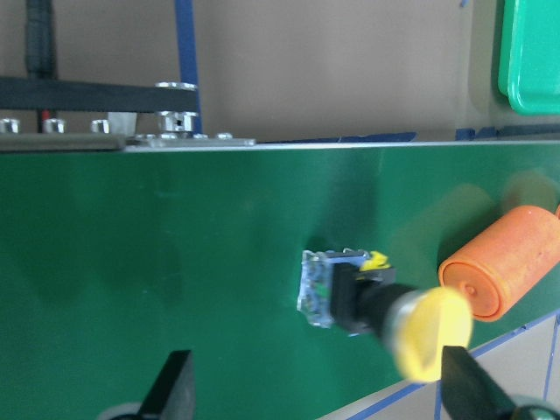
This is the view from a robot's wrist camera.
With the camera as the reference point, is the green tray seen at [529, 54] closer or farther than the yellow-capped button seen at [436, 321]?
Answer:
Farther
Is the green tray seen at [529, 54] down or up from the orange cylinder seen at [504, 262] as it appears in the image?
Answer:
Up
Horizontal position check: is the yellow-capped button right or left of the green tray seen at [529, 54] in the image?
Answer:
Left
